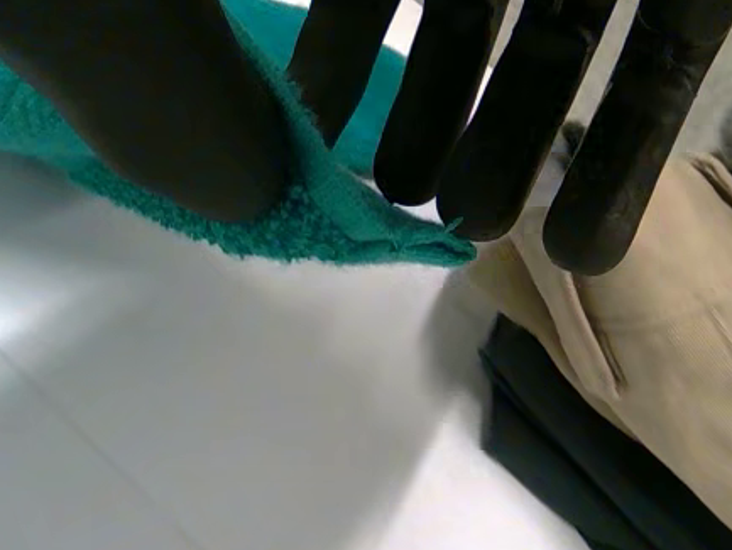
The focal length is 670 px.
<question>Estimate, in the real 3D scene, the distance from the point at <81, 281> to the point at <43, 183>.
(1) 75 millimeters
(2) 8 millimeters
(3) 36 millimeters
(4) 17 millimeters</question>
<answer>(3)</answer>
<question>Measure the point at <371, 418> to the point at <315, 479>, straight line.
(1) 32 millimeters
(2) 15 millimeters</question>
<answer>(1)</answer>
<question>What is the distance between the camera and the point at <315, 479>?
(1) 176 millimeters
(2) 86 millimeters</question>
<answer>(1)</answer>
<question>What's the straight distance from the point at <102, 461> over to the point at <665, 247>?
(1) 147 millimeters
(2) 315 millimeters</question>
<answer>(1)</answer>
<question>Of the point at <616, 527> and the point at <81, 281>, is the latter farther from the camera?
(1) No
(2) Yes</question>
<answer>(1)</answer>
<question>How far is the point at <371, 418> from me, looking through this camera?
(1) 202 millimeters
(2) 101 millimeters</question>
<answer>(1)</answer>
